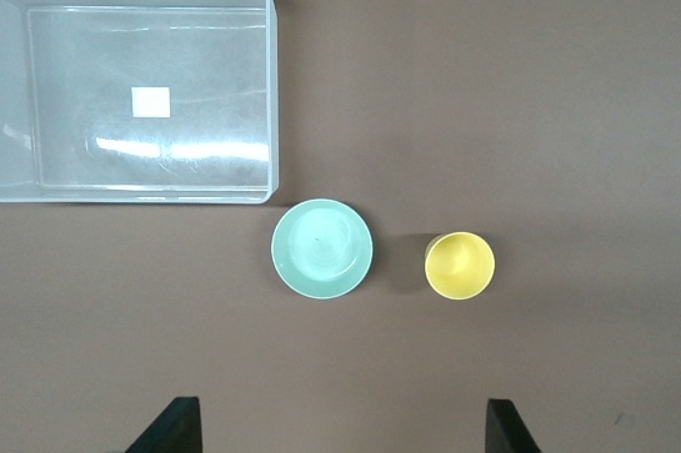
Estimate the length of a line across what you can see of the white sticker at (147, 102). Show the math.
Actual size ≈ 4.4 cm
Edges: (133, 102), (169, 102)
Size in the image = 169 − 133 = 36 px
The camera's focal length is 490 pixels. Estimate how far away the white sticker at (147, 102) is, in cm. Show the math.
Distance = focal length × actual size / size in the image = 490 × 4.4 / 36 = 59.9 cm
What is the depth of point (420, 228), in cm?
61.4
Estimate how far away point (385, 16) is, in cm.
58.0
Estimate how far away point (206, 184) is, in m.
0.60
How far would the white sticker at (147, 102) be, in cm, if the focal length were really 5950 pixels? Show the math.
Distance = focal length × actual size / size in the image = 5950 × 4.4 / 36 = 727.2 cm
